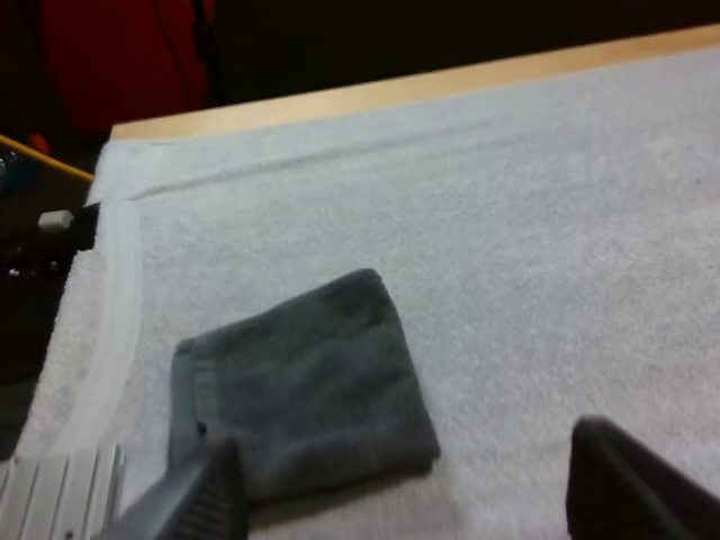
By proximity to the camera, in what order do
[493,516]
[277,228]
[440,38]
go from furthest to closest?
1. [440,38]
2. [277,228]
3. [493,516]

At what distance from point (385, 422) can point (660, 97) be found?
1.329 feet

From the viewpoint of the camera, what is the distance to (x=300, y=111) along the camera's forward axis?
0.61m

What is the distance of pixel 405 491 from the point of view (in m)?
0.38

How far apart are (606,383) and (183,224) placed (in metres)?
0.33

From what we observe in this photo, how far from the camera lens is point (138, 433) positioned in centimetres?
42.0

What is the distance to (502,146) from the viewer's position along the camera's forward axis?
1.888 feet

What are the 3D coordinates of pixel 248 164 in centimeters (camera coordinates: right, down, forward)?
(-10.6, -9.8, 57.1)

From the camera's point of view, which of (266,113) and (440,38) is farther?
(440,38)

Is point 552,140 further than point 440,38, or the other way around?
point 440,38

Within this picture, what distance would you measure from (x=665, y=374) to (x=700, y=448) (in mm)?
55

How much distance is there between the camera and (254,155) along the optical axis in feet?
1.90

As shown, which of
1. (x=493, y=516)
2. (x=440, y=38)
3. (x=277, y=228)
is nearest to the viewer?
(x=493, y=516)

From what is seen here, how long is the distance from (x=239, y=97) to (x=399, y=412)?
0.97m

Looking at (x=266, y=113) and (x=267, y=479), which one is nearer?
(x=267, y=479)

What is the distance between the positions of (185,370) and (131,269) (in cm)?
11.7

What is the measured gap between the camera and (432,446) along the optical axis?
1.239 feet

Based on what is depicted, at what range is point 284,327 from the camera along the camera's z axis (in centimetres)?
45.0

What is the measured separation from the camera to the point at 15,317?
52.0 cm

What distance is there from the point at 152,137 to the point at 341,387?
1.072ft

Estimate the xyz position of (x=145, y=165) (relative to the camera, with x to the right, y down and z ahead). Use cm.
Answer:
(-19.5, -9.8, 58.3)

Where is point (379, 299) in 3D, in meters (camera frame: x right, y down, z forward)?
(0.003, 0.012, 0.453)

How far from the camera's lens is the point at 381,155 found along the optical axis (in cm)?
57.8
